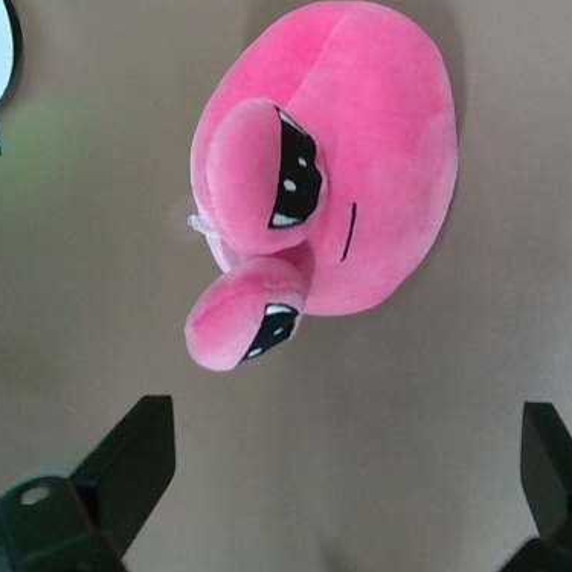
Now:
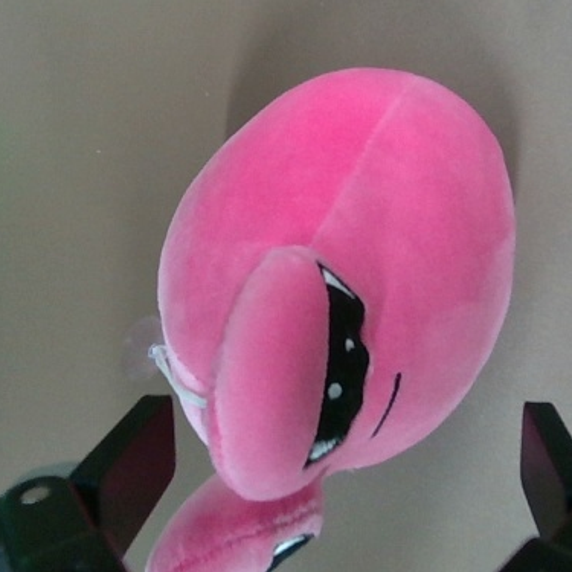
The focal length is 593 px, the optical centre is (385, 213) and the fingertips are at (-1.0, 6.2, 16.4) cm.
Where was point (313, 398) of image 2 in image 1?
[269, 177]
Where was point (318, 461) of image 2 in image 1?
[281, 230]
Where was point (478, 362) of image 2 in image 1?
[430, 217]
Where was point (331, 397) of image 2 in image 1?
[287, 188]
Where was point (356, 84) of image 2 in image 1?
[319, 9]
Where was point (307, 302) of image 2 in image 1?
[263, 121]
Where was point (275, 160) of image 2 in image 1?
[261, 65]
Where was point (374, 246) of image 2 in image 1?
[328, 112]
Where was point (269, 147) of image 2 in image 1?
[257, 57]
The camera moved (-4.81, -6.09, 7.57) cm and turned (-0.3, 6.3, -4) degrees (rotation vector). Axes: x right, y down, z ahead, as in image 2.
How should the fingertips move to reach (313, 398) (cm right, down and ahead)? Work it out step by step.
Match in image 1: (269, 177)
Lens distortion: small
Without the rotation = (269, 177) rotated by (0.3, -6.3, 4) degrees = (203, 162)
Disparity in y = 162 - 398 = -236 px
Pixels from centre = 162 - 213 = -51 px
Depth = (focal length · move down - pixels from centre · move ahead) / disparity = (593 · (-6.09) - (-51) · 7.57) / (-236) = (-3611.37 - (-386.07)) / (-236) = -3225.3 / (-236) = 13.7 cm
Right of the camera = (x - centre x) · depth / focal length = (313 - 385) · 13.7 / 593 = -1.7 cm
Down from the camera = (y - centre y) · depth / focal length = (398 - 213) · 13.7 / 593 = 4.3 cm
Offset = (right, down, depth) - fingertips = (-1.7, 4.3, 13.7) - (-1.0, 6.2, 16.4) = (-0.7, -1.9, -2.7) cm
Would closing now pinch that exact spot? no
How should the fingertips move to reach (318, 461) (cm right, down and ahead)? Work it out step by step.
Match in image 1: (281, 230)
Lens distortion: small
Without the rotation = (281, 230) rotated by (0.3, -6.3, 4) degrees = (211, 217)
Disparity in y = 217 - 461 = -244 px
Pixels from centre = 217 - 213 = 4 px
Depth = (focal length · move down - pixels from centre · move ahead) / disparity = (593 · (-6.09) - 4 · 7.57) / (-244) = (-3611.37 - 30.28) / (-244) = -3641.65 / (-244) = 14.9 cm
Right of the camera = (x - centre x) · depth / focal length = (318 - 385) · 14.9 / 593 = -1.7 cm
Down from the camera = (y - centre y) · depth / focal length = (461 - 213) · 14.9 / 593 = 6.2 cm
Offset = (right, down, depth) - fingertips = (-1.7, 6.2, 14.9) - (-1.0, 6.2, 16.4) = (-0.7, 0.0, -1.5) cm
Would closing now pinch that exact spot? yes
